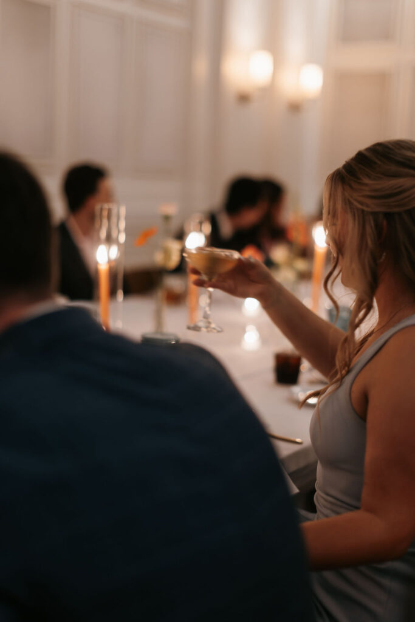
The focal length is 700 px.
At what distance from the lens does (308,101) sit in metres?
6.66

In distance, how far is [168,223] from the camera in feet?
8.03

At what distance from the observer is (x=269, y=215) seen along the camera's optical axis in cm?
507

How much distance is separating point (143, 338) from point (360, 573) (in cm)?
96

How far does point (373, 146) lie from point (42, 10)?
12.5 ft

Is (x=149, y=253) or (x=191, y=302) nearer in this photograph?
(x=191, y=302)

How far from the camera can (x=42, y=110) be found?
177 inches

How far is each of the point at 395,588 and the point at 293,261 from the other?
213cm

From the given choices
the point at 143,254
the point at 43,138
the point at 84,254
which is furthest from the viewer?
the point at 143,254

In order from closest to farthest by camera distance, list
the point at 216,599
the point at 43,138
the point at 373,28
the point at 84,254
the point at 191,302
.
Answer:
the point at 216,599
the point at 191,302
the point at 84,254
the point at 43,138
the point at 373,28

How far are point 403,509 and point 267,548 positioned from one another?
0.43 meters

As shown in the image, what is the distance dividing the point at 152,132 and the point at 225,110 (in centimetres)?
75

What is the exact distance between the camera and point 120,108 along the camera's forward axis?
16.6ft

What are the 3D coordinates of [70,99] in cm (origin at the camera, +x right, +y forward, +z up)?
(-91, 466, 140)

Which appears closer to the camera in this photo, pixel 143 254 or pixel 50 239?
pixel 50 239

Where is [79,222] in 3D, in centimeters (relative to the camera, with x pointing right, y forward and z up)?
(-66, 360, 45)

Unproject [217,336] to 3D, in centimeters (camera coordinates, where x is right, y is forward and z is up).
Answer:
(4, 271, -10)

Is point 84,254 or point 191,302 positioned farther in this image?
point 84,254

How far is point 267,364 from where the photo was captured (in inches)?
92.4

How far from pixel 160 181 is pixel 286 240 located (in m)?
1.09

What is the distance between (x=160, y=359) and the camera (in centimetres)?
70

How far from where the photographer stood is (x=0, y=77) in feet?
13.7

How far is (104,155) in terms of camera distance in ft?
16.4
